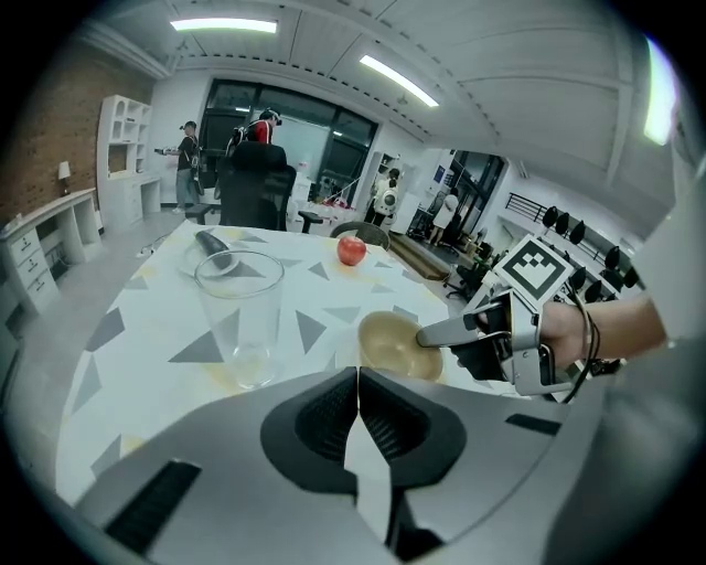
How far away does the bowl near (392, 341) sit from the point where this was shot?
around 22.2 cm
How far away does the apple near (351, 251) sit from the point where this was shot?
around 42.1 cm
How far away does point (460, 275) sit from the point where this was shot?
around 241.9 cm
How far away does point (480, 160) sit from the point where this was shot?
around 398.0 cm
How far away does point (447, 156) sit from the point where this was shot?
around 354.2 cm
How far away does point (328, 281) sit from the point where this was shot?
around 35.5 cm
